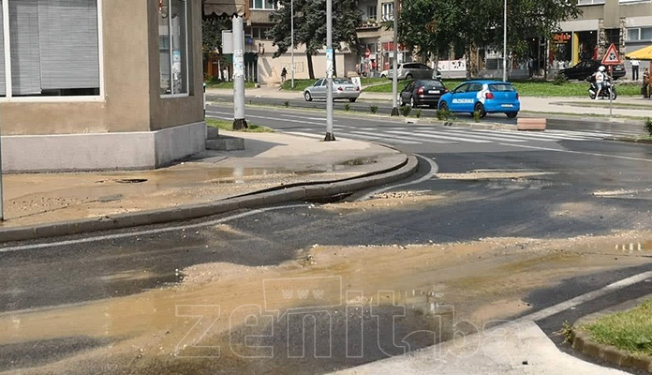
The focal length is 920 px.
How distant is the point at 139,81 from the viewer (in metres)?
15.6

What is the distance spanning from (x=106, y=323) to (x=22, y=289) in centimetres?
147

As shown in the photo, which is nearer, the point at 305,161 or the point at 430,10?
the point at 305,161

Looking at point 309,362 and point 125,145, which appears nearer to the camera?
point 309,362

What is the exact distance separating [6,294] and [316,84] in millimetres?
51454

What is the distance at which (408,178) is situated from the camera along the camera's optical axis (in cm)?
1633

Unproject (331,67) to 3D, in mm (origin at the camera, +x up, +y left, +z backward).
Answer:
(2982, -129, -22906)

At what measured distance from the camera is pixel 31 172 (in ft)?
49.3

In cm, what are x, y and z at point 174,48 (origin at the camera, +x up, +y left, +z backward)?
(270, 294, -1781)

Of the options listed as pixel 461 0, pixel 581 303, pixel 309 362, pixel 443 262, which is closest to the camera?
pixel 309 362

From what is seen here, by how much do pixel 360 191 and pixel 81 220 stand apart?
17.1 ft

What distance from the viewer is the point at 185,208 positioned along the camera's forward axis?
449 inches

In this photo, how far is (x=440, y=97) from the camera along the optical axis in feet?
142

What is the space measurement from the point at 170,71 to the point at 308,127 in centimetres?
1501

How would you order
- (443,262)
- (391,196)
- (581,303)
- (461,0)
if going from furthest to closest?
1. (461,0)
2. (391,196)
3. (443,262)
4. (581,303)

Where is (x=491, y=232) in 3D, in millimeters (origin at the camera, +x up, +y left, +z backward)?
(-516, -1916, -10633)

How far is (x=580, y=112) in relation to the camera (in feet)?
132

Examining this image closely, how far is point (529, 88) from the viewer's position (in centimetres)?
5744

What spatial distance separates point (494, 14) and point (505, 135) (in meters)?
36.9

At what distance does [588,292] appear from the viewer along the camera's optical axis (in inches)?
303

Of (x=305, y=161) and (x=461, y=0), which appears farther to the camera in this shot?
(x=461, y=0)

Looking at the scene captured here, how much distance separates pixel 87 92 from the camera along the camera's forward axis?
15500 millimetres

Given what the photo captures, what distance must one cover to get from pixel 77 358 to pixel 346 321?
195 cm
